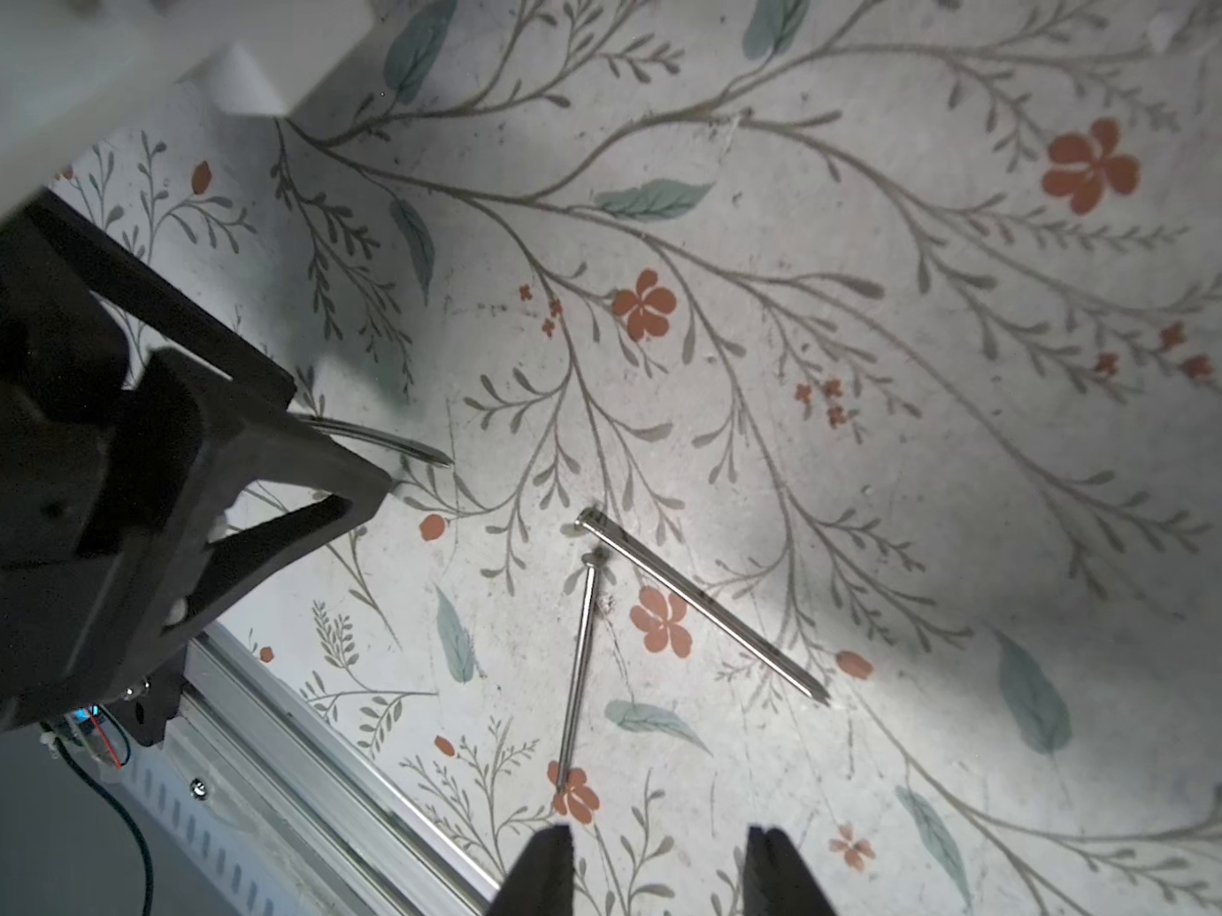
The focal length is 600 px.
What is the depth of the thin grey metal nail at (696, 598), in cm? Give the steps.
Physical size ≈ 7.5 cm
Opposite edges: (582, 513), (829, 698)
Apparent size = √((829 − 582)² + (698 − 513)²) = 309 px
Distance = focal length × physical size / apparent size = 600 × 7.5 / 309 = 14.6 cm
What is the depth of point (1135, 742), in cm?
11.9
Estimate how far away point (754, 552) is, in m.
0.144
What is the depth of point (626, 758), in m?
0.170
